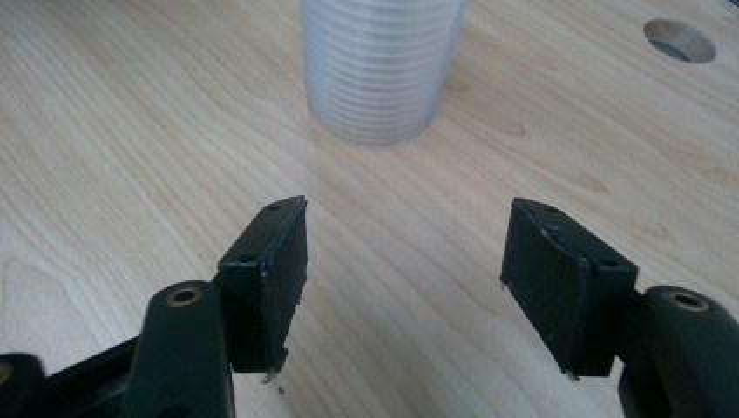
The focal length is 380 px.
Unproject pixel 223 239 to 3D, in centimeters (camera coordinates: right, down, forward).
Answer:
(-6.2, 1.3, 16.1)

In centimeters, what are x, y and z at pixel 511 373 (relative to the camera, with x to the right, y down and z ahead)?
(5.5, 6.3, 14.4)

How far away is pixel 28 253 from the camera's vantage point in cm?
15.1

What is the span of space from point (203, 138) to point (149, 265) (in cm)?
6.8

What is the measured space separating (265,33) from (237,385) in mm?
198

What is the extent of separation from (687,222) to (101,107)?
30.2cm

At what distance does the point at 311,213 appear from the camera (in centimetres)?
17.1

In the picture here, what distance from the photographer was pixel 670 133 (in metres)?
0.220

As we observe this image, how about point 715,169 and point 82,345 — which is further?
point 715,169

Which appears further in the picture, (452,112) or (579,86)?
(579,86)

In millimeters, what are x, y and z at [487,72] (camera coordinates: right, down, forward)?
(73, -84, 233)

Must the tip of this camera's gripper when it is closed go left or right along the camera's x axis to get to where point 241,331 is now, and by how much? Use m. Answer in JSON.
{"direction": "left", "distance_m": 0.033}

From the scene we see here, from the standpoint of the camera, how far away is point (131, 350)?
63 mm

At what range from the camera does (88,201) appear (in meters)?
0.165

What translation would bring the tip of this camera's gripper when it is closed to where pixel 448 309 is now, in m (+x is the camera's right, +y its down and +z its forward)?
(0.024, 0.035, 0.042)

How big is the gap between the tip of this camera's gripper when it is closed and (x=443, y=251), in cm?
6.2

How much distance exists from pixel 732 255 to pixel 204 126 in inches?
10.45

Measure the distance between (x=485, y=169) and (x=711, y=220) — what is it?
11.7 centimetres

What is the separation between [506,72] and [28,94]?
0.864ft

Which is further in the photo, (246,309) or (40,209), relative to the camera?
(40,209)

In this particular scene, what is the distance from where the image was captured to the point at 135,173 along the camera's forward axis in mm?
174

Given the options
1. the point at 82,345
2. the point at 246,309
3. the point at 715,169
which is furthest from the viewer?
the point at 715,169

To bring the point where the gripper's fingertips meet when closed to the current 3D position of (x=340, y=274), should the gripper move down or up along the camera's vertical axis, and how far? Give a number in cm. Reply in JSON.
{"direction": "down", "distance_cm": 2.1}

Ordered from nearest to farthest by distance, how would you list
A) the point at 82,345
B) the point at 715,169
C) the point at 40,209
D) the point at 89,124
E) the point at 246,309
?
1. the point at 246,309
2. the point at 82,345
3. the point at 40,209
4. the point at 89,124
5. the point at 715,169

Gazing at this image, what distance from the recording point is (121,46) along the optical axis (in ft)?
0.708

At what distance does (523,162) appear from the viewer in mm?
198

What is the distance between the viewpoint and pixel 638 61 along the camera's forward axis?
25.2 cm
